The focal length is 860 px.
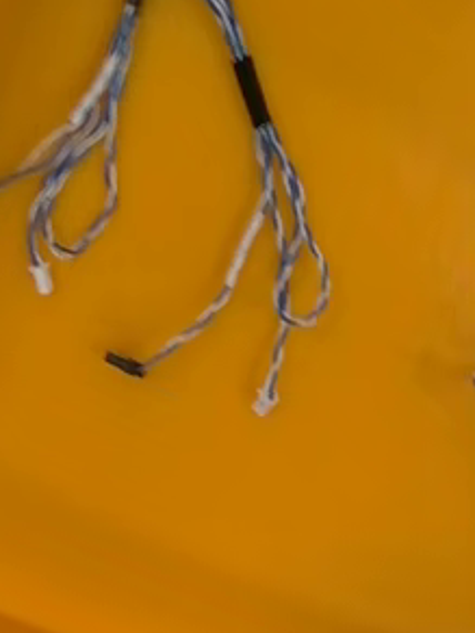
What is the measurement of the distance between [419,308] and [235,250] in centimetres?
6.0

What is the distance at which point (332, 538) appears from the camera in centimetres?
28.0

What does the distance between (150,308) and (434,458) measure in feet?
0.341

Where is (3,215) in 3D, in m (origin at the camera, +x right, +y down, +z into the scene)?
(-0.066, -0.028, 0.249)

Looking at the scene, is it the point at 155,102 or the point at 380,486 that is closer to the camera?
the point at 155,102

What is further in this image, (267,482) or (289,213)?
(267,482)

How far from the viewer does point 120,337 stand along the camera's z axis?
259 millimetres

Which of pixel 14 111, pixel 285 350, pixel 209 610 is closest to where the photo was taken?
pixel 14 111

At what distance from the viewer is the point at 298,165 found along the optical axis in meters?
0.251

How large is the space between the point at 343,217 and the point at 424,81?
0.044 metres

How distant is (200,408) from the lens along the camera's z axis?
266mm

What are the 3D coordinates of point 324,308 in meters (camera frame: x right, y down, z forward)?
(0.026, -0.002, 0.259)

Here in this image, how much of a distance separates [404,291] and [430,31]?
0.074m

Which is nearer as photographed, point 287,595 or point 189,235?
point 189,235

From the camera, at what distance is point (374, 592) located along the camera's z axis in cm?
28.7

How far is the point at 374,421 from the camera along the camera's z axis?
0.888ft

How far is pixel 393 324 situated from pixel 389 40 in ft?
0.269

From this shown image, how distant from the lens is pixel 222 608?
0.284 m

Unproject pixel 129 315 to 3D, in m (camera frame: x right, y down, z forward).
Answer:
(-0.032, 0.000, 0.258)

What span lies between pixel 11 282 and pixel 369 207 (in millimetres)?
107

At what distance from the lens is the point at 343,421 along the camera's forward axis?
0.886 ft

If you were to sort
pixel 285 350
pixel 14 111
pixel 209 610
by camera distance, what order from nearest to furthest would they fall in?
pixel 14 111
pixel 285 350
pixel 209 610

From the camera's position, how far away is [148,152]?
247mm
